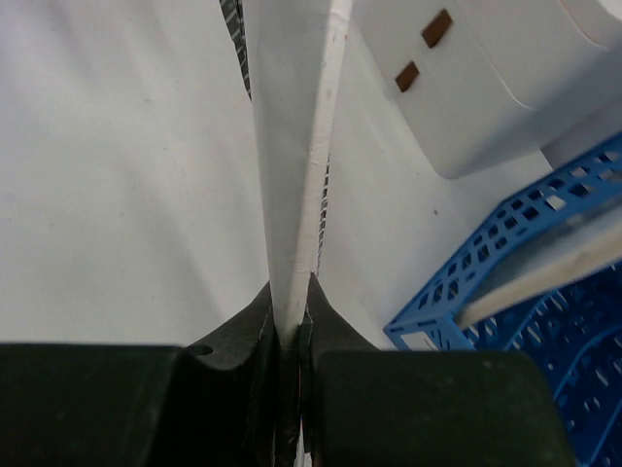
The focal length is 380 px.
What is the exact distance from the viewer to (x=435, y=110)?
464 millimetres

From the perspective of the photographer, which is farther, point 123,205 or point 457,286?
point 123,205

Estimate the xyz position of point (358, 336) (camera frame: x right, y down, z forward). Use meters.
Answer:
(0.011, 0.022, 0.086)

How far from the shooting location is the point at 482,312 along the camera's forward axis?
293 mm

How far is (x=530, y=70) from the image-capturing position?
13.45 inches

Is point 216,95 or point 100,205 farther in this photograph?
point 216,95

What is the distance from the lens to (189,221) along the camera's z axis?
1.352ft

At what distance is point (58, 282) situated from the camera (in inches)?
14.36

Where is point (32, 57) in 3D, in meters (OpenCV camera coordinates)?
(-0.320, -0.208, 0.432)

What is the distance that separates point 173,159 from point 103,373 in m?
0.43

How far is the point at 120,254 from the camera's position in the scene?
1.265ft

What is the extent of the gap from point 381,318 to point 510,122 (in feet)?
0.81

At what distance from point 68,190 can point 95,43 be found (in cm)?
19.6

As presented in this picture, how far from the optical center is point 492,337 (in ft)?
1.13

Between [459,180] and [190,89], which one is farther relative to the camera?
[459,180]

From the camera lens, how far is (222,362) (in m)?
0.07

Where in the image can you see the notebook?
[295,147]

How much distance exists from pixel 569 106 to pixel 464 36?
13.3 cm
